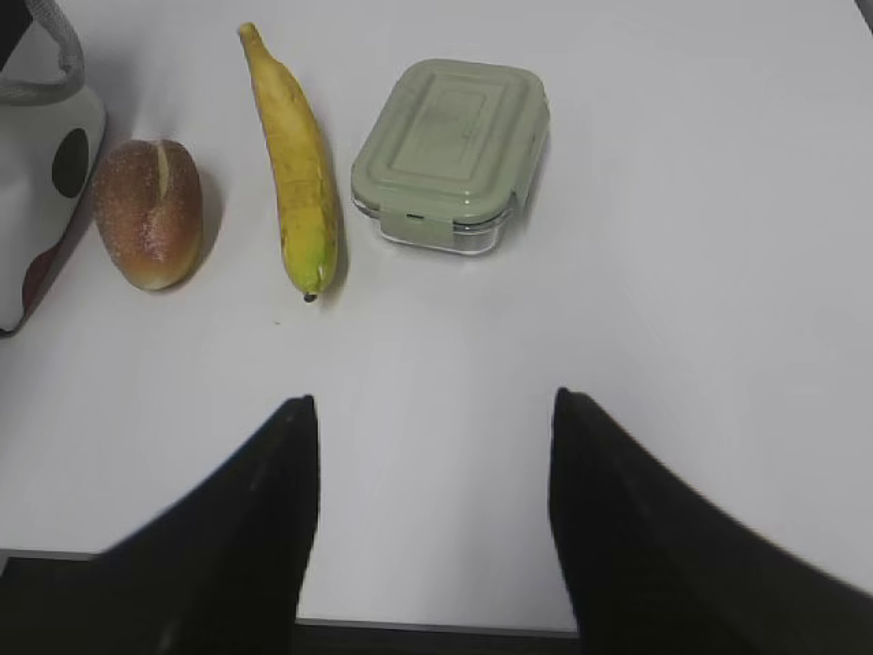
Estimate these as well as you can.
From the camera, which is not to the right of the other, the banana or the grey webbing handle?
The grey webbing handle.

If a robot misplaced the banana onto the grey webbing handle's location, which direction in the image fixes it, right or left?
Right.

